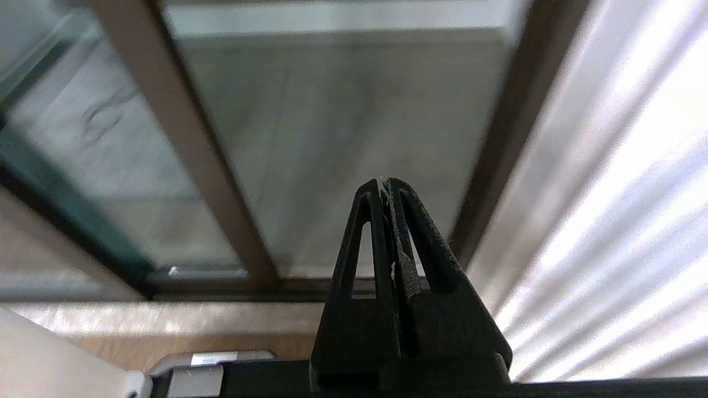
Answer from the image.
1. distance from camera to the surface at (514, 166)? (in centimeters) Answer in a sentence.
The camera is 64.0 cm from the surface at (514, 166).
